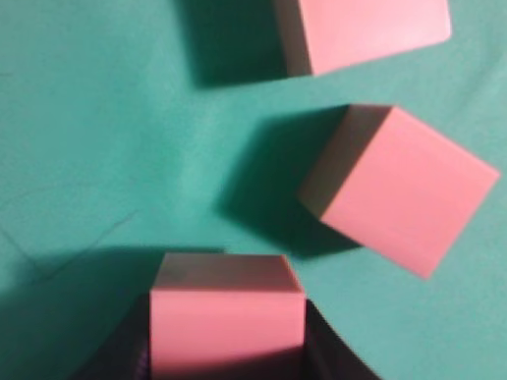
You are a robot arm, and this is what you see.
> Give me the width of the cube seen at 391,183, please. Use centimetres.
roughly 3.9 centimetres
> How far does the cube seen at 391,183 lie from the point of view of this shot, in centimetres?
11.1 centimetres.
